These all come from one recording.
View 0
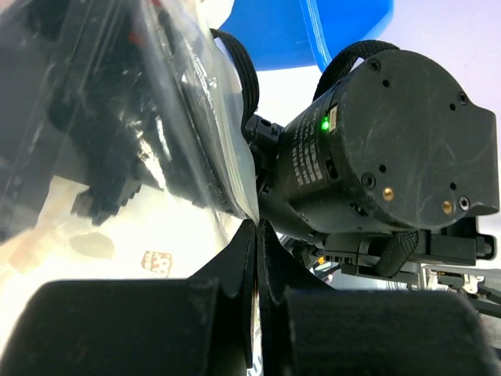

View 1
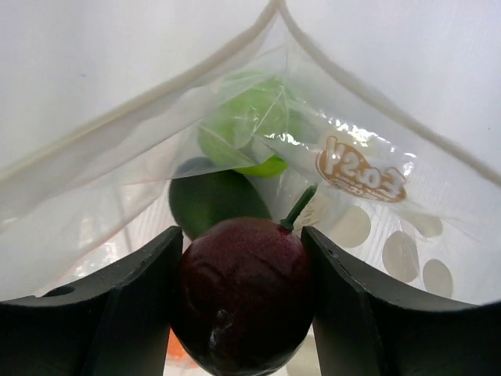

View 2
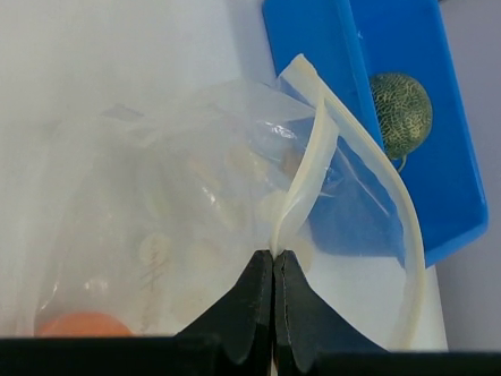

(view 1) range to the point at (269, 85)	0.231m
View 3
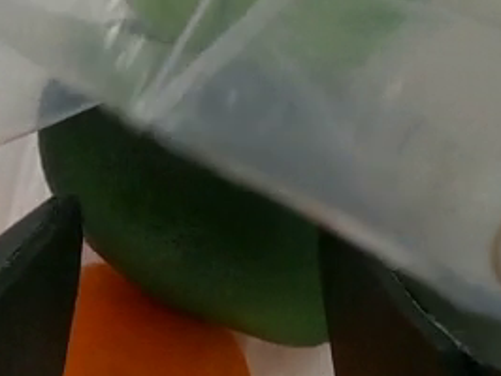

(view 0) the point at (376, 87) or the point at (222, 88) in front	the point at (376, 87)
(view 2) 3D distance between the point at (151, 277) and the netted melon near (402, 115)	0.353m
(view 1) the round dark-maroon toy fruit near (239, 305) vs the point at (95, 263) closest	the round dark-maroon toy fruit near (239, 305)
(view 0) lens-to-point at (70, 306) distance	0.033m
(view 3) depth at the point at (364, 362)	0.113m
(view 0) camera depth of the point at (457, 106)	0.115m
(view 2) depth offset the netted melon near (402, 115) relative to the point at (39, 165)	0.208m
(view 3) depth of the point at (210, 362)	0.165m
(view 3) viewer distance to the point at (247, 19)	0.175m
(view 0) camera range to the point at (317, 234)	0.169m
